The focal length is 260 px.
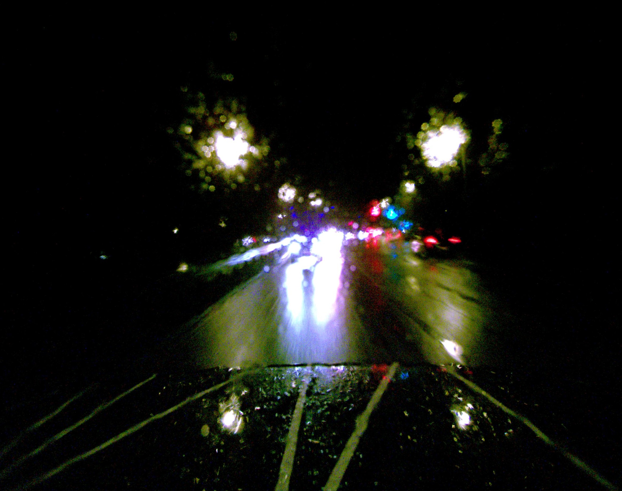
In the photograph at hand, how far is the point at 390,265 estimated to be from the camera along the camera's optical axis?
12.2 m

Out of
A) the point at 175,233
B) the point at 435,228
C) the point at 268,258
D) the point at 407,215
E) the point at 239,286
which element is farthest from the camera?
the point at 407,215

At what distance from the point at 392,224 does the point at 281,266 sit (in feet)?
160

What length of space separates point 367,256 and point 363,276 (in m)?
7.32

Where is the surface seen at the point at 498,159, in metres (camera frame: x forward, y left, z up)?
(20.23, -14.94, 6.82)

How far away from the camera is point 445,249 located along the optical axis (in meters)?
13.0

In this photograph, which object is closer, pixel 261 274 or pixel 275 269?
pixel 261 274

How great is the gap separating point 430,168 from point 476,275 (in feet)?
52.4

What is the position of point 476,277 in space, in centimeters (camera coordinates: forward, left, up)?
(2191, -1404, -271)

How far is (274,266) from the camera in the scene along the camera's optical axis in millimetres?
11838

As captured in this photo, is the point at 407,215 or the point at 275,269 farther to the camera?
the point at 407,215

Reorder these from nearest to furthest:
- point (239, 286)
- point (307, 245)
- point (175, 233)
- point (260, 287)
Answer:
1. point (239, 286)
2. point (260, 287)
3. point (175, 233)
4. point (307, 245)

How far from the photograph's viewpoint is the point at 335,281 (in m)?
8.65

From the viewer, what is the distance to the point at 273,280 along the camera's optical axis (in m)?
8.96

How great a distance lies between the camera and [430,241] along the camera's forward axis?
13.6m

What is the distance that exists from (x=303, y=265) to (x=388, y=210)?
1874 inches

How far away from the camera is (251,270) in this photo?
9.96 meters

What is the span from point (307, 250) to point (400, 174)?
3125cm

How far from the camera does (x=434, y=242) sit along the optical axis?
1333cm

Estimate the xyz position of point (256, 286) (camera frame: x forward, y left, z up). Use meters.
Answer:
(7.93, 1.67, -1.27)

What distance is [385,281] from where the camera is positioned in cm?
853

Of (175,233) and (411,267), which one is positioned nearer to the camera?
(175,233)

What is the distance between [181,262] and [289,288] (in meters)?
5.29
